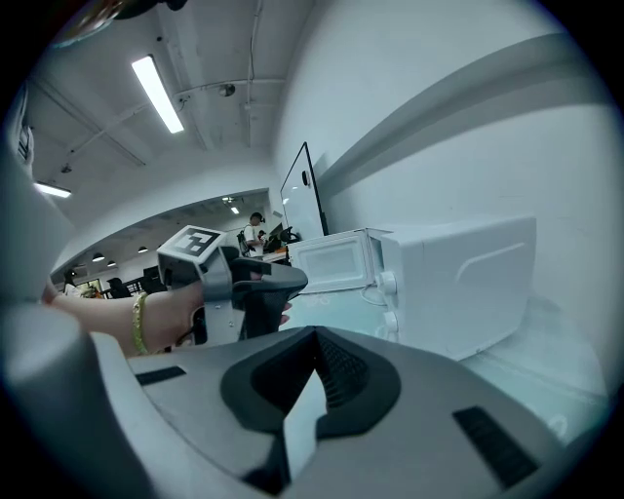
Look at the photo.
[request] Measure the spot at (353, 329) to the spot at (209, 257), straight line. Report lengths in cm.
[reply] 40.5 centimeters
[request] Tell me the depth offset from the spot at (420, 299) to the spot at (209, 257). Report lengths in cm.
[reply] -3.0 centimeters
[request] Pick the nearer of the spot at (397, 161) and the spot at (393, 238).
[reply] the spot at (393, 238)
